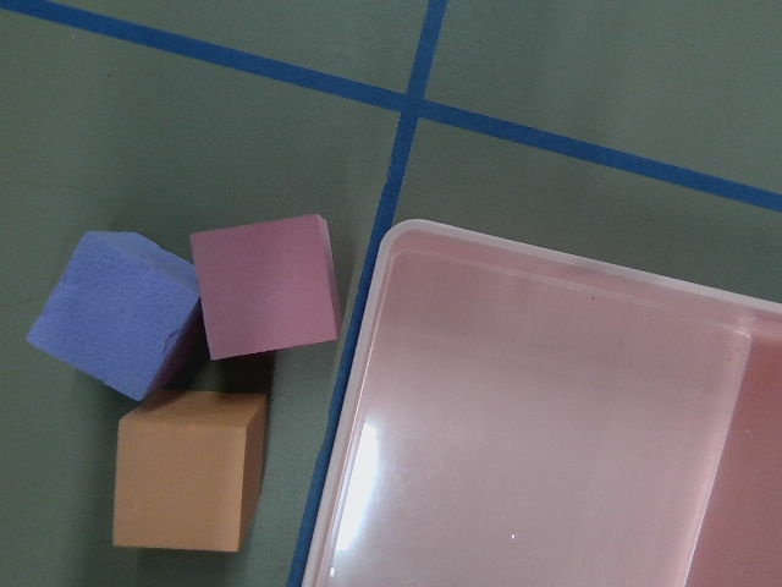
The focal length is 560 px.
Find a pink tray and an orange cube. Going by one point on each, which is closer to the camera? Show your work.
Pink tray: pixel (560, 421), depth ≈ 33.9 cm
Orange cube: pixel (191, 445), depth ≈ 26.6 cm
Compare the depths: 26.6 < 33.9
Closer to the camera: orange cube
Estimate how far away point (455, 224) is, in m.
0.326
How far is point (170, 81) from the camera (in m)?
0.311
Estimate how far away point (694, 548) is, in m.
0.348
